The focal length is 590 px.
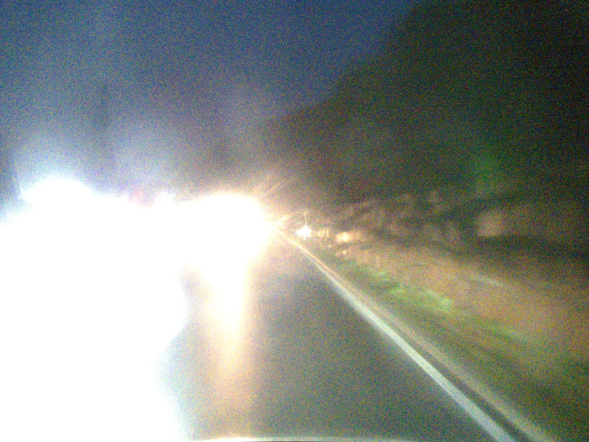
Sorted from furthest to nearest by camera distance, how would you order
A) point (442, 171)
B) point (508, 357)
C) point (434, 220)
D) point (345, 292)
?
1. point (442, 171)
2. point (345, 292)
3. point (434, 220)
4. point (508, 357)

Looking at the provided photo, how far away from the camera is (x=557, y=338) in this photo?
250 inches

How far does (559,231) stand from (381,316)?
3.70 m

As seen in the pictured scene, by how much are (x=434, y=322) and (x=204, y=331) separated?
323 centimetres

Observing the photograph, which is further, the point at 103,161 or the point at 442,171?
the point at 103,161

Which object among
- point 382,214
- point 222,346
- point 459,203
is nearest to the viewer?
point 222,346

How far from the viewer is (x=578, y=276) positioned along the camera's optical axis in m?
6.06

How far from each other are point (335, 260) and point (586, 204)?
14697mm

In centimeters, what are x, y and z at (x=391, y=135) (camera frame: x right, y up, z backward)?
(576, 484, -3546)

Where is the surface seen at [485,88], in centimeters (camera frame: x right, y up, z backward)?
(707, 469, -2215)

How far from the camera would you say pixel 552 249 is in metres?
6.61

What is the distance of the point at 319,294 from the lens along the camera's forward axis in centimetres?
1220

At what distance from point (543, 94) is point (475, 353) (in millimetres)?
12966

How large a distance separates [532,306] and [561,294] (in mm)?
587

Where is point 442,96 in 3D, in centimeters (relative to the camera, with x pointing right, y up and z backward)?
(658, 528, -2657)

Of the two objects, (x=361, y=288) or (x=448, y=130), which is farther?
(x=448, y=130)

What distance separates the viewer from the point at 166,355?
22.0 ft

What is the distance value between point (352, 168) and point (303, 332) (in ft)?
148

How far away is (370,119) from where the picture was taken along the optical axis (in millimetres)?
57474

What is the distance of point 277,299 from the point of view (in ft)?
38.2

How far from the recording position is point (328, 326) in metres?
8.64

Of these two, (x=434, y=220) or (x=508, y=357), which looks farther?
(x=434, y=220)

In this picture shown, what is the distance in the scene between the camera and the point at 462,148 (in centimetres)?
2257
